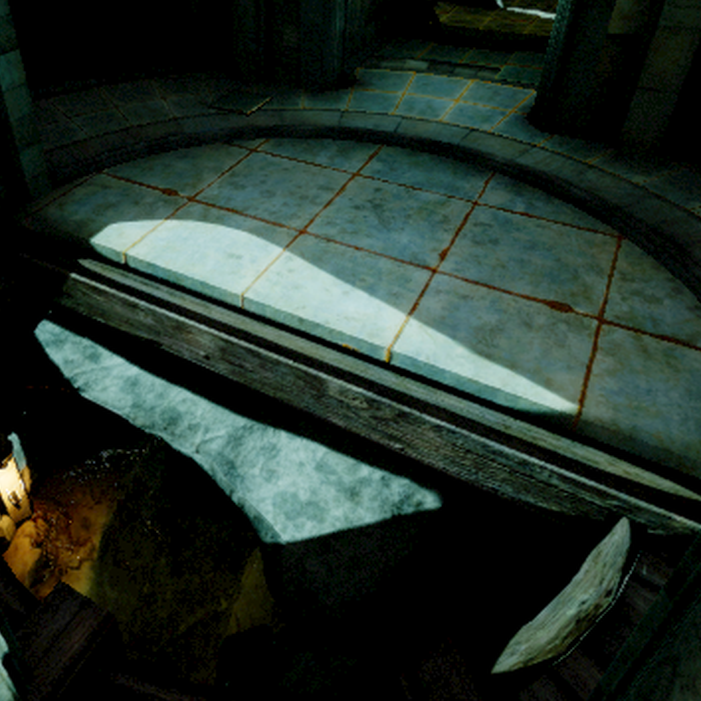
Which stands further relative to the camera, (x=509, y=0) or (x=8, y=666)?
(x=509, y=0)

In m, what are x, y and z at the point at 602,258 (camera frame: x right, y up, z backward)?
(2.68, 1.07, -7.46)

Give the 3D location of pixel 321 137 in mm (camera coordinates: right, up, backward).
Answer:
(-447, 3239, -9296)

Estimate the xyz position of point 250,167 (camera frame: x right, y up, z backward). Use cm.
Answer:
(-142, 259, -856)

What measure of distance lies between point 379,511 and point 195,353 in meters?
2.47

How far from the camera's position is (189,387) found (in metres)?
7.82

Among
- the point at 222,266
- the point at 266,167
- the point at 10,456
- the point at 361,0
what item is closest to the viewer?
the point at 222,266

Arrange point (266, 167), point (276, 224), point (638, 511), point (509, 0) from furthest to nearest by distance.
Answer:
point (509, 0) > point (266, 167) > point (276, 224) > point (638, 511)

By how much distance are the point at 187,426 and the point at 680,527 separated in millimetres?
4912

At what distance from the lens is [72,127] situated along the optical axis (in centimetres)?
910

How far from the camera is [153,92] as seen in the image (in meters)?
10.3

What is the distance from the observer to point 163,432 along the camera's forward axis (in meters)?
7.73

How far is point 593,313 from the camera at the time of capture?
6749mm

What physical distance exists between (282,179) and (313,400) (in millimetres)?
3483

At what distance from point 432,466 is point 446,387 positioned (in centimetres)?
73

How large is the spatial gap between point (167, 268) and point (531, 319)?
12.5 ft

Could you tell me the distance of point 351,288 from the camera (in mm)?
6763

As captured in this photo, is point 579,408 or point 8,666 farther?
point 579,408

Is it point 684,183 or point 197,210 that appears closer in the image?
point 197,210

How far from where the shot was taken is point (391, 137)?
9246 mm

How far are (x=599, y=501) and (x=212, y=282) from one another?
3.98m

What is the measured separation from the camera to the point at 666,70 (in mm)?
8397

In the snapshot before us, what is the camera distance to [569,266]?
7306mm
